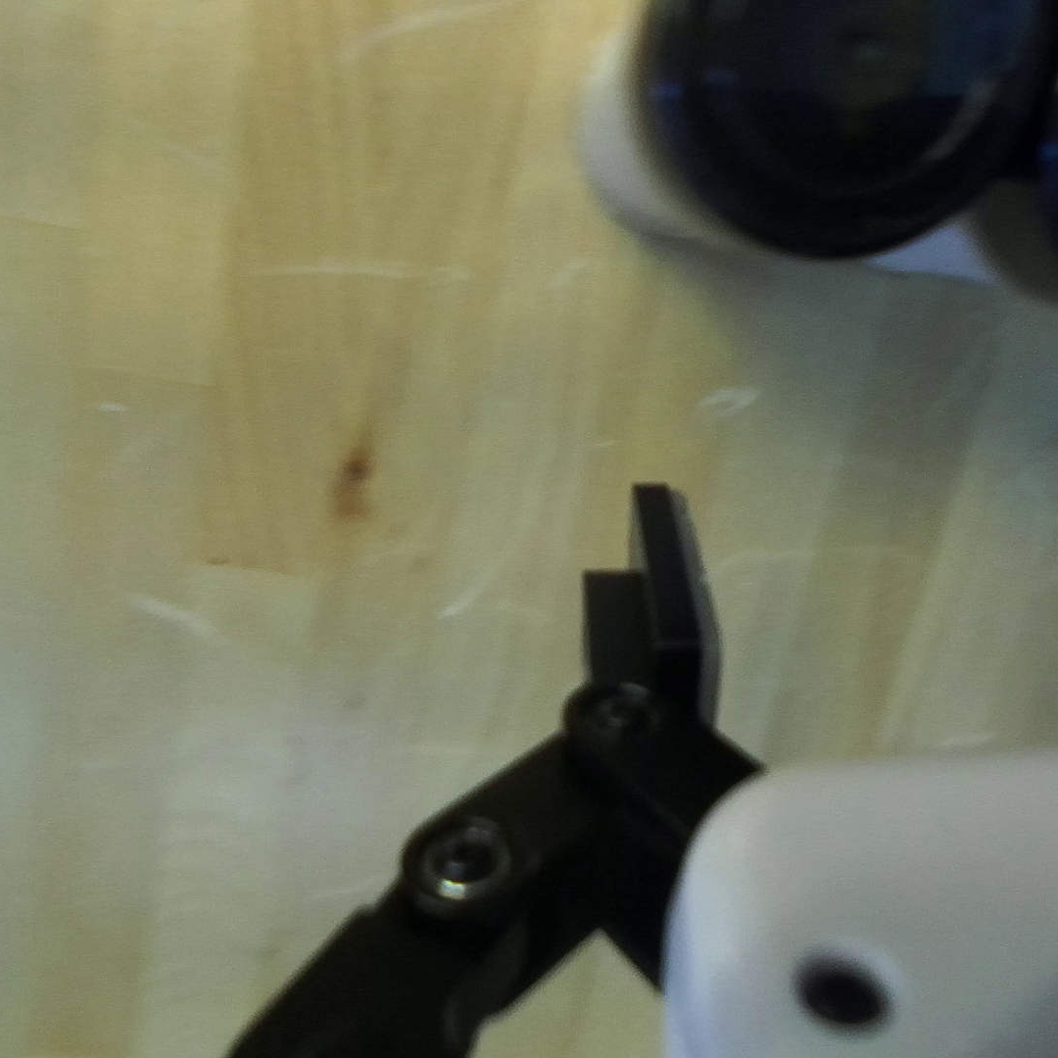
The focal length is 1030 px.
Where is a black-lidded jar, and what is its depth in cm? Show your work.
Position in the image: (851, 118)
Opposite edges: (638, 129), (1024, 129)
Size in pixels = 1024 - 638 = 386 px
Physical size: about 4.3 cm
Distance from the camera = focal length * physical size / size in pixels = 1030 * 4.3 / 386 = 11.5 cm
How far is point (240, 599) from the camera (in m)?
0.238
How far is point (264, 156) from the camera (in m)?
0.212
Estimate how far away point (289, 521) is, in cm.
23.4
